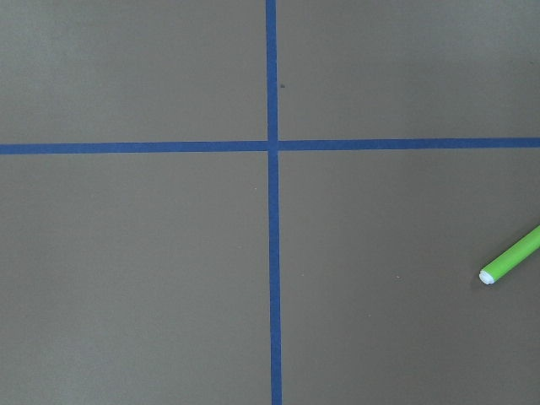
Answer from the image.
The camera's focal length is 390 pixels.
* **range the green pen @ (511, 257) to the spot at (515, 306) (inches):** 2.1
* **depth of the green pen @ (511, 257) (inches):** 14.4
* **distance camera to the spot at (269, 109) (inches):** 15.2
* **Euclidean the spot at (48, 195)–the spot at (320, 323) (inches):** 11.5
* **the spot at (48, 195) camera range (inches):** 15.1
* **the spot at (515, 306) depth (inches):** 14.9
